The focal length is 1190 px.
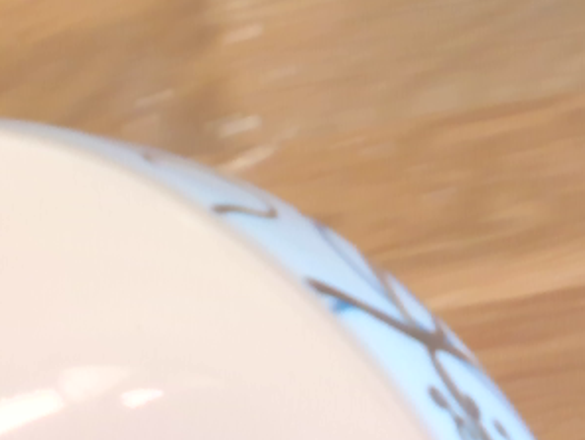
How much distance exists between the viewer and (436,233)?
30.2cm

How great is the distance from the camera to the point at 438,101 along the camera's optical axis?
0.304 meters

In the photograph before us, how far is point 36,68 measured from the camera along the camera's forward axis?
312mm

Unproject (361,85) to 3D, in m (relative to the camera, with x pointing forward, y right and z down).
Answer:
(0.306, 0.018, -0.034)

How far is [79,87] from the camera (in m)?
0.311

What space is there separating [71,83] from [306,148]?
0.211 ft

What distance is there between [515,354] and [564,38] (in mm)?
80

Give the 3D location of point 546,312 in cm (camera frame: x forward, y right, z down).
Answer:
(29.9, 6.3, 2.3)

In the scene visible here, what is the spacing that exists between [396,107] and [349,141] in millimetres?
15

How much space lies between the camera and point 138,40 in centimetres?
31.1

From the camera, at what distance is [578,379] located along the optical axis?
0.298 metres

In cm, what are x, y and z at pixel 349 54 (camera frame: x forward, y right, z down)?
(30.6, 1.5, -4.3)

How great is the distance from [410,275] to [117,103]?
8.8 cm

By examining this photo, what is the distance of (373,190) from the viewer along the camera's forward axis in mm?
304

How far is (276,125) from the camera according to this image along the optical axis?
12.08 inches

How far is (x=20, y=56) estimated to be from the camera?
0.312m
